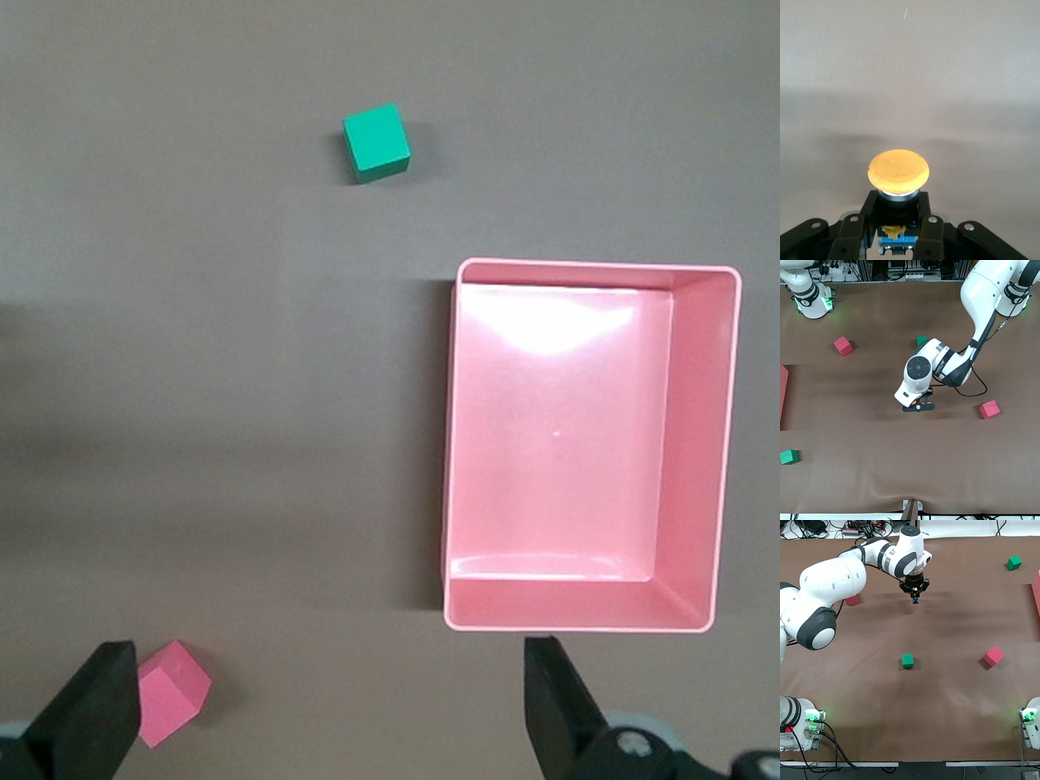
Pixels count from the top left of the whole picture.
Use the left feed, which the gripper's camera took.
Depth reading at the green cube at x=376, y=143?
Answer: 58.9 centimetres
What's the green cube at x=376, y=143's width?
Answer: 5.3 centimetres
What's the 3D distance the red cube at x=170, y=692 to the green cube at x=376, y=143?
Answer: 53.9 centimetres
